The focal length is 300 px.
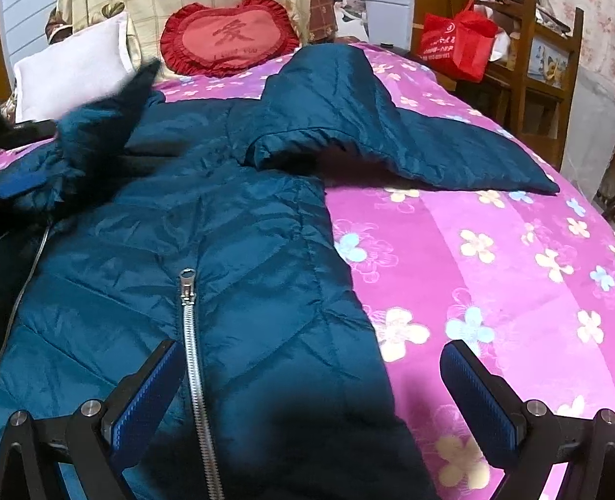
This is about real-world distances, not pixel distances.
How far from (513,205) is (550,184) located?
0.315 feet

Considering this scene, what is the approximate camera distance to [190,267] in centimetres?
19.4

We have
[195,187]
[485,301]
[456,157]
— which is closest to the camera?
[485,301]

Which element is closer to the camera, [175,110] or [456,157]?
[456,157]

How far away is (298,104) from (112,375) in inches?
10.10

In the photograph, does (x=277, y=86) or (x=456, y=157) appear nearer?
(x=277, y=86)

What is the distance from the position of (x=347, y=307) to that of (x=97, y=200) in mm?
269

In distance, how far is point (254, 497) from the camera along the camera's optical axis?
0.102m

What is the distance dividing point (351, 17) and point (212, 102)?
3.007ft

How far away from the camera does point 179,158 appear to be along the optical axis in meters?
0.318

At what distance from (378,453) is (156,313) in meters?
0.148

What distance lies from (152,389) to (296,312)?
0.313 ft

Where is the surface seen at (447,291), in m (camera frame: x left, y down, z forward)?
(-0.105, 0.031, 0.207)

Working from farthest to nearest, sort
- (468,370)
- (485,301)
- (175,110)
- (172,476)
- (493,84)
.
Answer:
(493,84)
(175,110)
(485,301)
(172,476)
(468,370)

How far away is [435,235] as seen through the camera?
0.821 feet

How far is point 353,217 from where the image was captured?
0.876 ft

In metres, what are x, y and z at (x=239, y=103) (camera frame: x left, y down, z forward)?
(0.104, -0.225, 0.419)

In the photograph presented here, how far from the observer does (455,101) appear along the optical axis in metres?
0.557

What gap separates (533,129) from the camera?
0.910m

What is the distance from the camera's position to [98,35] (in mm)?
581

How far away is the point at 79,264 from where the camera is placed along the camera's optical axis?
0.621 ft

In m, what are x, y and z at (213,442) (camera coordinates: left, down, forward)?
(0.046, 0.094, 0.121)

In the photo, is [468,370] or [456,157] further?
[456,157]
